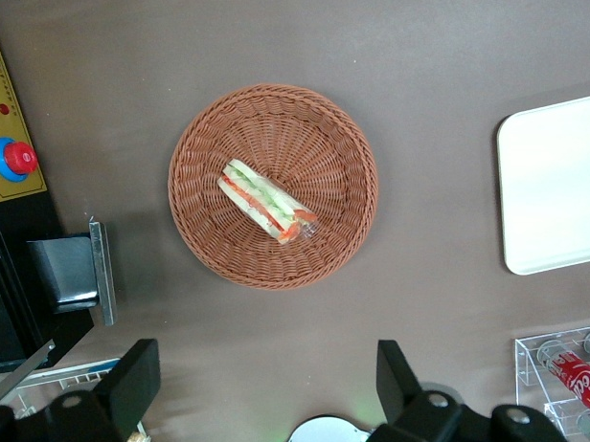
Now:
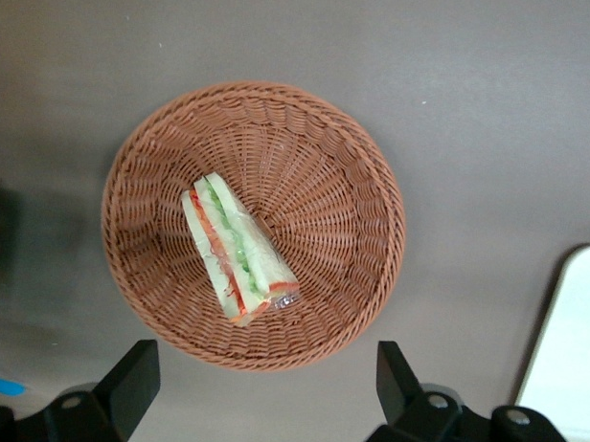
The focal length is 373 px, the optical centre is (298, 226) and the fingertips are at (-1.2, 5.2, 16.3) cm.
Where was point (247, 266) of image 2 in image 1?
[276, 204]
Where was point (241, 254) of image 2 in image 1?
[269, 198]
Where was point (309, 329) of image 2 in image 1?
[334, 244]
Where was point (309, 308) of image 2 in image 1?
[330, 231]
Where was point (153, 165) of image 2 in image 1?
[193, 169]
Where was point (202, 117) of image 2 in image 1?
[214, 124]
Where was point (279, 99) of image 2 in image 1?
[258, 94]
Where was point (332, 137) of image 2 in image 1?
[301, 106]
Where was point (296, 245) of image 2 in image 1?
[304, 189]
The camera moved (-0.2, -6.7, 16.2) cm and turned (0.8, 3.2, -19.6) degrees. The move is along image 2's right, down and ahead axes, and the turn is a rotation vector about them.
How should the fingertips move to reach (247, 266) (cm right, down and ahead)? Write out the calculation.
In image 1: (276, 204)
Lens distortion: small
Corrected for the turn = (276, 204) rotated by (-0.8, -3.2, 19.6) degrees = (263, 199)
Disparity in y = 199 − 266 = -67 px
Pixels from centre = 199 − 226 = -27 px
Depth = (focal length × move down − pixels from centre × move ahead) / disparity = (373 × (-6.7) − (-27) × 16.2) / (-67) = (-2499.1 − (-437.4)) / (-67) = -2061.7 / (-67) = 30.8 cm
Right of the camera = (x − centre x) × depth / focal length = (247 − 298) × 30.8 / 373 = -4.2 cm
Down from the camera = (y − centre y) × depth / focal length = (266 − 226) × 30.8 / 373 = 3.3 cm
Offset = (right, down, depth) − fingertips = (-4.2, 3.3, 30.8) − (-1.2, 5.2, 16.3) = (-3.0, -1.9, 14.5) cm
Would the fingertips close on that exact spot? no
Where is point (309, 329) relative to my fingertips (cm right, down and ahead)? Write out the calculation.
In image 1: (334, 244)
Lens distortion: small
Corrected for the turn = (334, 244) rotated by (-0.8, -3.2, 19.6) degrees = (305, 257)
Disparity in y = 257 − 329 = -72 px
Pixels from centre = 257 − 226 = 31 px
Depth = (focal length × move down − pixels from centre × move ahead) / disparity = (373 × (-6.7) − 31 × 16.2) / (-72) = (-2499.1 − 502.2) / (-72) = -3001.3 / (-72) = 41.7 cm
Right of the camera = (x − centre x) × depth / focal length = (309 − 298) × 41.7 / 373 = 1.2 cm
Down from the camera = (y − centre y) × depth / focal length = (329 − 226) × 41.7 / 373 = 11.5 cm
Offset = (right, down, depth) − fingertips = (1.2, 11.5, 41.7) − (-1.2, 5.2, 16.3) = (2.4, 6.3, 25.4) cm
Would the fingertips close on that exact spot? no
